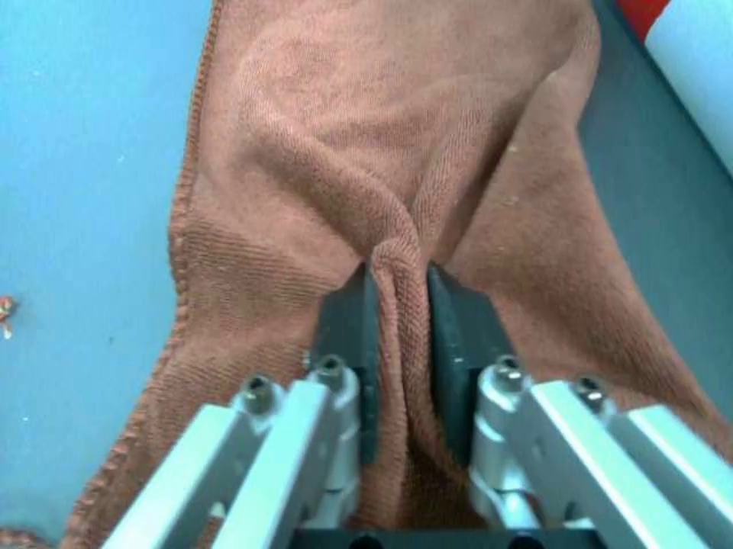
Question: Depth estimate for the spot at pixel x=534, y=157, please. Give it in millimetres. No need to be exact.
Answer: ~133 mm

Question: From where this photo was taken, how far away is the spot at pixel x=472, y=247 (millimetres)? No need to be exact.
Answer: ~127 mm

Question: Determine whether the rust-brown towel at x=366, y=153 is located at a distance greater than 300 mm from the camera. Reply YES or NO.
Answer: NO

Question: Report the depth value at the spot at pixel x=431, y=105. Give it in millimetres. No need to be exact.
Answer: ~148 mm

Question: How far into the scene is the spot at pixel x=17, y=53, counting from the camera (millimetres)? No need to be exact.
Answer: ~174 mm

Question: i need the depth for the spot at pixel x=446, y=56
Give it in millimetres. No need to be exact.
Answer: ~160 mm

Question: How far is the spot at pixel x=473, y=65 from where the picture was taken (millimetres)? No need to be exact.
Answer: ~158 mm

